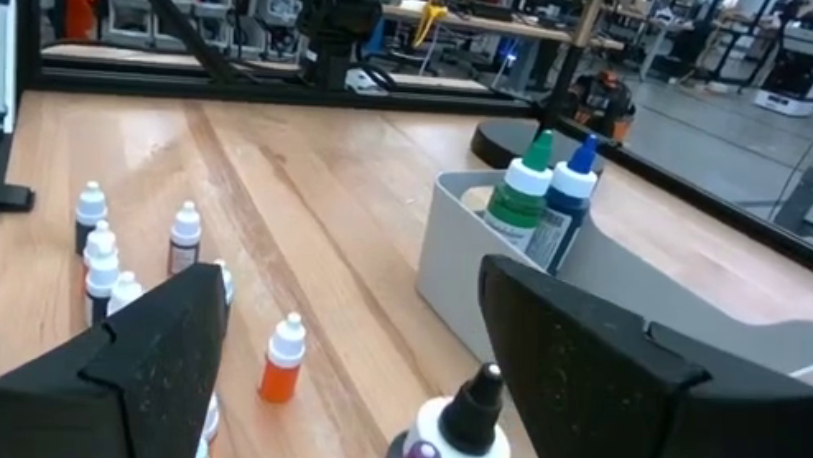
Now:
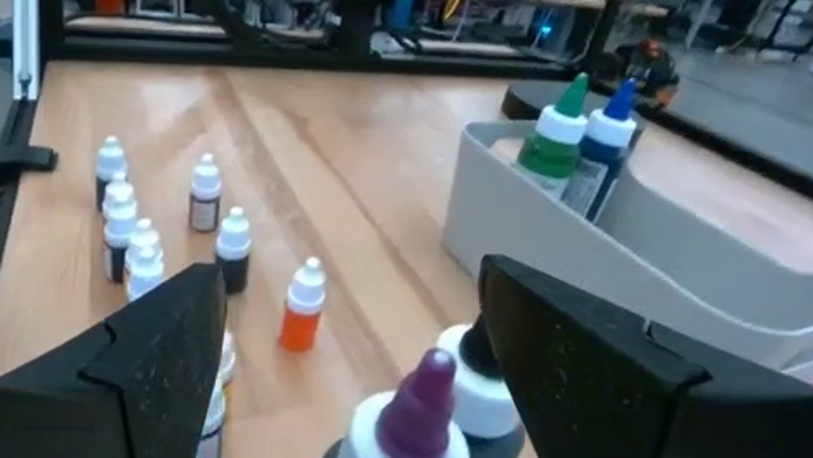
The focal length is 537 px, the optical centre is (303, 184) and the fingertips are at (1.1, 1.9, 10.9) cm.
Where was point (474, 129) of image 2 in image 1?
[446, 179]
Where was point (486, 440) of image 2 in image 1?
out of view
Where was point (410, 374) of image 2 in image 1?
out of view
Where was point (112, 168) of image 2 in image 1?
[93, 214]
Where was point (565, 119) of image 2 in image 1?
[531, 172]
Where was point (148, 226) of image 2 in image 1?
[131, 279]
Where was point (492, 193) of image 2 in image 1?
[462, 242]
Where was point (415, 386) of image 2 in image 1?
out of view
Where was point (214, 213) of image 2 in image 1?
[194, 259]
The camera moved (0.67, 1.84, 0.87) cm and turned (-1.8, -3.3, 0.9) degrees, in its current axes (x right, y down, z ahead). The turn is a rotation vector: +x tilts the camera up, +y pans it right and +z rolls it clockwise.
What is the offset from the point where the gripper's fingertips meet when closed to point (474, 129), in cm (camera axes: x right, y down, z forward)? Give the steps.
Match in image 1: (446, 179)
Lens distortion: small
Corrected for the turn = (446, 179) rotated by (1.8, 3.3, -0.9) degrees = (480, 159)
Shift in y = 159 − 129 = 30 px
Pixels from centre = 159 − 184 = -25 px
Depth = (focal length × move down − pixels from centre × move ahead) ÷ shift = (537 × 1.84 − (-25) × 0.87) ÷ 30 = (988.08 − (-21.75)) ÷ 30 = 1009.83 ÷ 30 = 33.7 cm
Right of the camera = (x − centre x) × depth ÷ focal length = (474 − 303) × 33.7 ÷ 537 = 10.7 cm
Down from the camera = (y − centre y) × depth ÷ focal length = (129 − 184) × 33.7 ÷ 537 = -3.5 cm
Offset = (right, down, depth) − fingertips = (10.7, -3.5, 33.7) − (1.1, 1.9, 10.9) = (9.6, -5.4, 22.8) cm
Between the fingers? no
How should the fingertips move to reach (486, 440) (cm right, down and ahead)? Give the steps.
Match in image 1: out of view, so can't triangulate
Estimated depth ≈ 13.9 cm
Right of the camera = (x − centre x) × depth ÷ focal length = (486 − 303) × 13.9 ÷ 537 = 4.7 cm
Down from the camera = (y − centre y) × depth ÷ focal length = (440 − 184) × 13.9 ÷ 537 = 6.6 cm
Offset = (right, down, depth) − fingertips = (4.7, 6.6, 13.9) − (1.1, 1.9, 10.9) = (3.6, 4.7, 3.0) cm
Between the fingers? no
